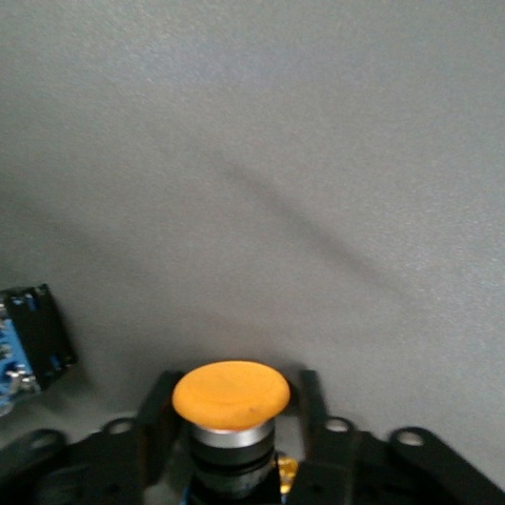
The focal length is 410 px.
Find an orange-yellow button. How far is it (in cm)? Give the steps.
Position in the image: (224, 395)
Edge pixels: (173, 395), (288, 395)
Apparent size = 288 - 173 = 115 px
Real size ≈ 3.8 cm
Depth = focal length · real size / apparent size = 410 · 3.8 / 115 = 13.5 cm
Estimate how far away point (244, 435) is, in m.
0.127
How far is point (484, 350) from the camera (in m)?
0.161
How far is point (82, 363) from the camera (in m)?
0.154
